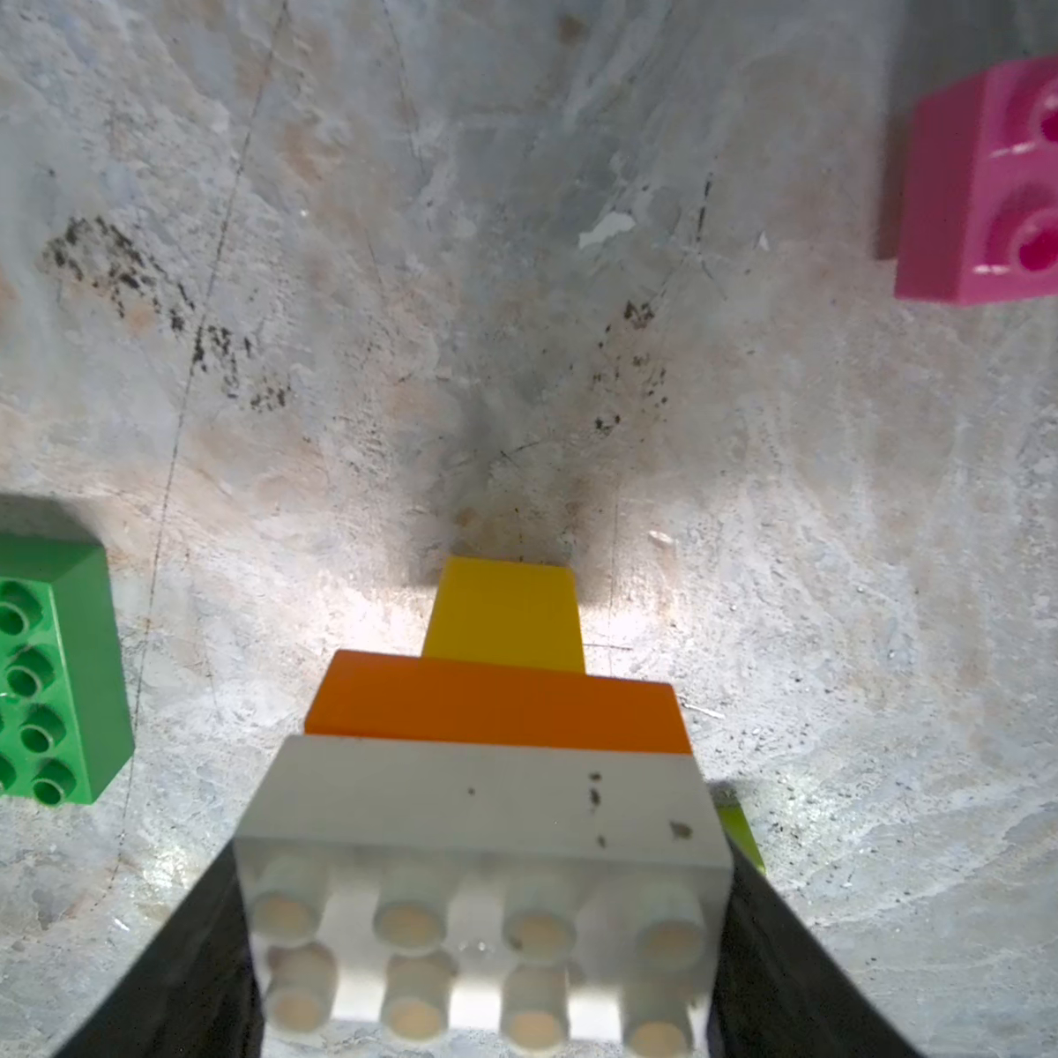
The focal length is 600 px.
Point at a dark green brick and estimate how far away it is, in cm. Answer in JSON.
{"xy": [18, 604], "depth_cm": 13.4}
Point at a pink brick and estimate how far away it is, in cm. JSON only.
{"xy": [1052, 152], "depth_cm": 8.8}
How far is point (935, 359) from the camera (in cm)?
13.0
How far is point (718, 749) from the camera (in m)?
0.167
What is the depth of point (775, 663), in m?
0.158
